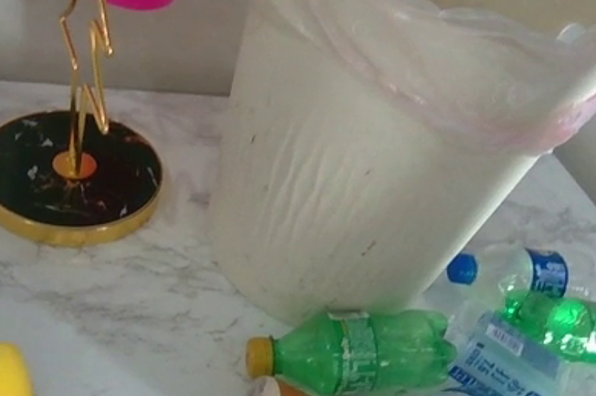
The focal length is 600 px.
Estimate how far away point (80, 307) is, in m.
0.46
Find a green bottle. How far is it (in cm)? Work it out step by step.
Position in the image: (354, 350)
Endpoints: (246, 356), (455, 352)
Size in pixels = sqrt((455 - 246)^2 + (356 - 352)^2) = 209 px
Real size ≈ 16.5 cm
Distance = focal length * real size / size in pixels = 600 * 16.5 / 209 = 47.4 cm
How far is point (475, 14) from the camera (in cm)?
30.0
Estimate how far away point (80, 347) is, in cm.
43.3
